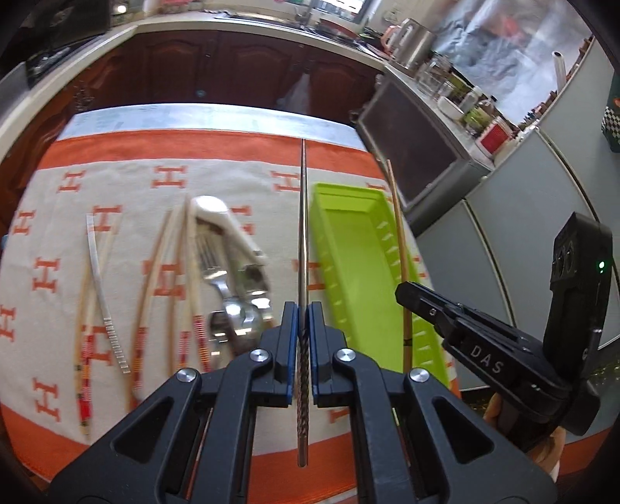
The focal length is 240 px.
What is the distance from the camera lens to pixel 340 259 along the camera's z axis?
308 millimetres

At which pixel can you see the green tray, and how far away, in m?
[360, 271], 0.308 m

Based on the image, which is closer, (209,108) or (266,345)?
(266,345)

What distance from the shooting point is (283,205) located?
1.062 ft

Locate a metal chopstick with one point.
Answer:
(302, 232)

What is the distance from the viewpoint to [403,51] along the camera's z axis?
79.6 cm

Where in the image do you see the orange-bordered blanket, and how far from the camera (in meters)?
(217,182), 0.307 meters

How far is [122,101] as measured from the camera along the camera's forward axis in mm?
674

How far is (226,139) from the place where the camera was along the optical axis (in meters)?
0.355

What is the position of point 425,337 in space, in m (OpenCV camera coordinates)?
(0.153, 0.118, 0.256)

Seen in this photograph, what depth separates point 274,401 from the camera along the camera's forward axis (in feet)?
0.221

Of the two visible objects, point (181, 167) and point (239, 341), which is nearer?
point (239, 341)

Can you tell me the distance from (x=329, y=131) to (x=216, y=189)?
0.302 m

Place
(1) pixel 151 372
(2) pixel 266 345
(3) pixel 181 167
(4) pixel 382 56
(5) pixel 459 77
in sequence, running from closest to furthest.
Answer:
(2) pixel 266 345 < (1) pixel 151 372 < (3) pixel 181 167 < (5) pixel 459 77 < (4) pixel 382 56

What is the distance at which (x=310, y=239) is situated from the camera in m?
0.309

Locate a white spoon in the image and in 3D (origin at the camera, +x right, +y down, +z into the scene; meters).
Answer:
[229,232], at (-0.085, -0.013, 0.264)

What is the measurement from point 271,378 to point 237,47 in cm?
103.5

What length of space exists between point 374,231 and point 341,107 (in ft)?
3.065

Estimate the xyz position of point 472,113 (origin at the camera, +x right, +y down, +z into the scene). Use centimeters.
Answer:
(65.7, -50.4, 64.7)

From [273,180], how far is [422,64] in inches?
44.16

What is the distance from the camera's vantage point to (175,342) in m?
0.194
